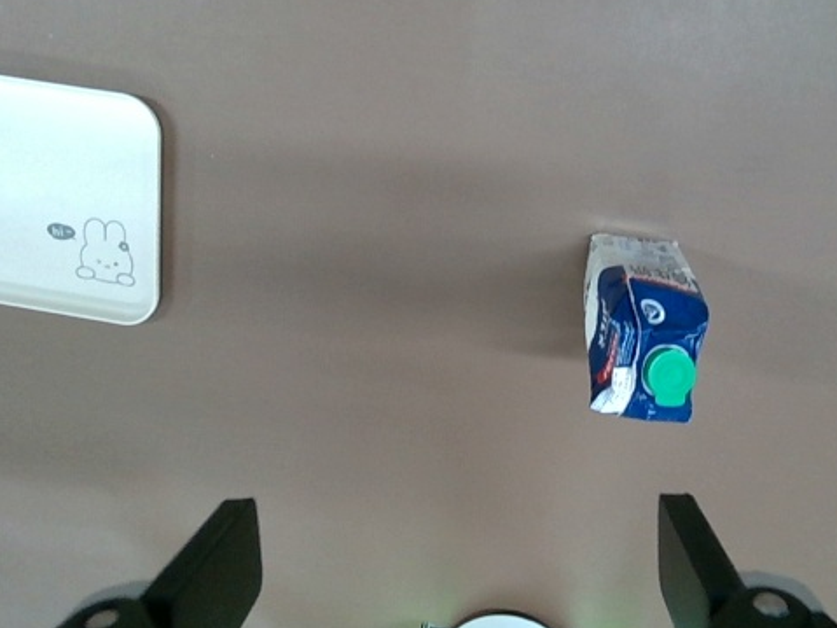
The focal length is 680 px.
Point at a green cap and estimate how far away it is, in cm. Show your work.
Pixel: (668, 366)
Edges: (670, 347), (670, 406)
Span in the image = 406 − 347 = 59 px
Actual span ≈ 3.7 cm
Depth = focal length × actual span ÷ span in the image = 680 × 3.7 ÷ 59 = 42.6 cm
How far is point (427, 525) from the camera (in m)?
0.69
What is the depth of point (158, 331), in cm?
65.9
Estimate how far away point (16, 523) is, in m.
0.74
